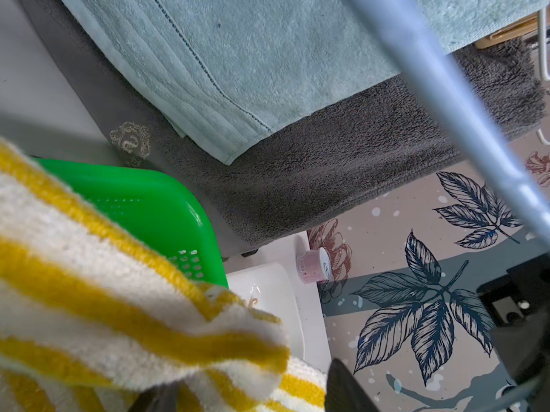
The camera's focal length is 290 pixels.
<question>Which way across the photo must the light blue towel at (239, 42) be dragged so that it reaches the dark grey towel at (369, 143)? Answer right or left.</question>
<answer>right</answer>
<question>Which way in the image, up or down, should the robot move the dark grey towel at (369, 143) to put it at the light blue towel at (239, 42)?</question>
<answer>up</answer>
